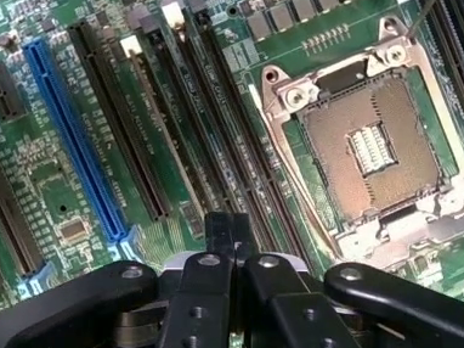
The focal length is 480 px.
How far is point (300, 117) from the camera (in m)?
0.206
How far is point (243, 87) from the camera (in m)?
0.209
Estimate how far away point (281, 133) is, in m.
0.209
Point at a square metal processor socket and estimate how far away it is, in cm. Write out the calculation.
Position in the image: (368, 146)
Opposite edges: (335, 62), (413, 249)
Apparent span = √((413 - 335)² + (249 - 62)²) = 203 px
Actual span ≈ 8.8 cm
Distance from the camera = focal length × actual span / apparent span = 480 × 8.8 / 203 = 20.8 cm
